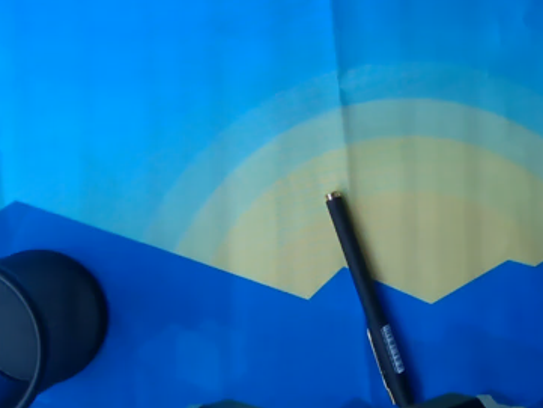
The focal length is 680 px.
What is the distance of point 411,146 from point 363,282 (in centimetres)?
9.0

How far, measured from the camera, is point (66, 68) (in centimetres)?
44.1

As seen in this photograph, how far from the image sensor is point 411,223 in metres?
0.417

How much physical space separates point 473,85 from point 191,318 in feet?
0.748

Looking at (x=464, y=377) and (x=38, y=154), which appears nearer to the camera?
(x=464, y=377)

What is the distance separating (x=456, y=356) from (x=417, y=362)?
2.5cm

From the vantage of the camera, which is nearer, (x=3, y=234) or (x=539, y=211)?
(x=539, y=211)

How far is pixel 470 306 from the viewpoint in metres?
0.412

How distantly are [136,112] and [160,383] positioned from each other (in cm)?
16.8

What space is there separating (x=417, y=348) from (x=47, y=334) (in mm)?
211

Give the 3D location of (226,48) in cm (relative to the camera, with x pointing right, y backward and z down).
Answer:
(-2.8, -43.2, -9.6)

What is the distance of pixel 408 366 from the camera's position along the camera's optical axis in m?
0.414

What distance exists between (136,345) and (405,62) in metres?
0.243

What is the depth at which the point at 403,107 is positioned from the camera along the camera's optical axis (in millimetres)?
419

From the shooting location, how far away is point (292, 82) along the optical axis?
1.400 ft

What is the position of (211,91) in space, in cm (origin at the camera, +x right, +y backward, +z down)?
(-3.7, -43.2, -7.0)

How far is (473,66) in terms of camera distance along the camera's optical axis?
0.415 meters

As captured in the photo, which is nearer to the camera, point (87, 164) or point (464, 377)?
point (464, 377)

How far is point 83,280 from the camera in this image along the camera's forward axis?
424mm

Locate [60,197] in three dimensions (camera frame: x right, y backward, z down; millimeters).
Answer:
(-129, -440, -4)

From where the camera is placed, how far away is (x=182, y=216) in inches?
17.01
